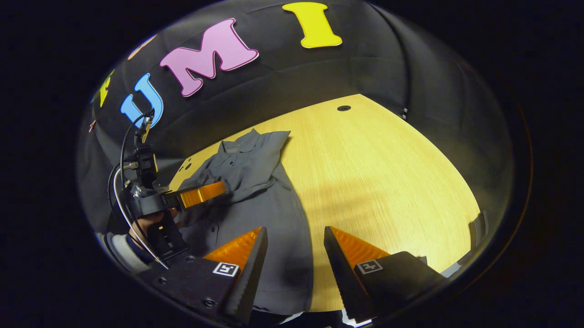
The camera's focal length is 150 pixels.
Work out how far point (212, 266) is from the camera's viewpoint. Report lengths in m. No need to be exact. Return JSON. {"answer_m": 0.06}
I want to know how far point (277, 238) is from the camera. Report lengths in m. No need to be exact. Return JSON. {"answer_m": 0.23}
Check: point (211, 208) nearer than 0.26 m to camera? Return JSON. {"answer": false}
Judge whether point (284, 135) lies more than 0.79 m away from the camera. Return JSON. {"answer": false}
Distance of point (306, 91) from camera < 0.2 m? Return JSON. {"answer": false}
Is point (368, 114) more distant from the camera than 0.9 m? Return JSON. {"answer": false}
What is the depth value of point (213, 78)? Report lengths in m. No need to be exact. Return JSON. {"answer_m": 0.39}
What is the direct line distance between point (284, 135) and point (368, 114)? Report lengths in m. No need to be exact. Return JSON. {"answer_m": 0.30}
